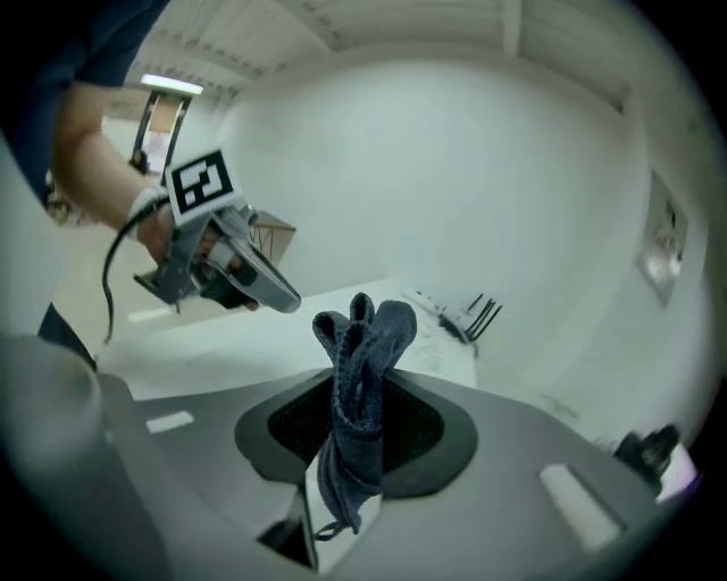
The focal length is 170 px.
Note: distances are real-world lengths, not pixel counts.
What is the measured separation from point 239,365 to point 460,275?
101.9cm

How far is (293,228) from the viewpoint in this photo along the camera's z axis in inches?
54.94

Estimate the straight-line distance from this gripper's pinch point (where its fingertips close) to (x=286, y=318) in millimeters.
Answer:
338

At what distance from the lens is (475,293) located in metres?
0.85

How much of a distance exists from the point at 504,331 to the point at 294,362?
1.05 m

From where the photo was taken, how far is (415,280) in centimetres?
101.9

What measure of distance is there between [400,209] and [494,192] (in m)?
0.55

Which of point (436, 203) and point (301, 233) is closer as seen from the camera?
point (436, 203)

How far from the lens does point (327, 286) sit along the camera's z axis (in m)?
1.35

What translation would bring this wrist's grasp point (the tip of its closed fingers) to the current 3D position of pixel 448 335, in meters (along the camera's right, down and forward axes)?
(0.368, 0.153, 0.547)

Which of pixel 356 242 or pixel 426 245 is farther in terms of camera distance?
pixel 356 242

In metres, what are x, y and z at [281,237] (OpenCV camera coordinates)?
(-0.748, -0.453, 1.506)

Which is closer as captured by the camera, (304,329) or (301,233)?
(304,329)

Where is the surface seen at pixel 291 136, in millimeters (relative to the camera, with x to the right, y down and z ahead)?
(-676, -1457, 1300)

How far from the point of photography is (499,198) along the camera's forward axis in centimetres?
70.8

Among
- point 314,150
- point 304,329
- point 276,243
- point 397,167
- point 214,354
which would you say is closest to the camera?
point 214,354

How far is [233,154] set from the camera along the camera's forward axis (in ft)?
6.22

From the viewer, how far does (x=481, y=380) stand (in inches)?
18.55

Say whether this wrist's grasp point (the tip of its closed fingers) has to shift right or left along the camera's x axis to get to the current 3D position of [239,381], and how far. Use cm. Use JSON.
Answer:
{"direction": "left", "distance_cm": 19.0}

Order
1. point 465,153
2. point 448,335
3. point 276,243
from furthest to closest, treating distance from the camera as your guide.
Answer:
point 276,243 > point 465,153 > point 448,335

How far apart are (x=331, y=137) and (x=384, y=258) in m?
1.08

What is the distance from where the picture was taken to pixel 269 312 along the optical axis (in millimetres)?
385

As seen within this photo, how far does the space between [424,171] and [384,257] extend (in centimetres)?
58.0

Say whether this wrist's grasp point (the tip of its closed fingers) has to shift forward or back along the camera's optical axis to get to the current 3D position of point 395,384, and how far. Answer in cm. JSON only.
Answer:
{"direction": "back", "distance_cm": 2.7}

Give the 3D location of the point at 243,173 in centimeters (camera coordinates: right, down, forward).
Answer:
(-153.3, -147.9, 175.8)

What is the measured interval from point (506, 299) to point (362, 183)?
3.717ft

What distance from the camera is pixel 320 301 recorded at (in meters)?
0.52
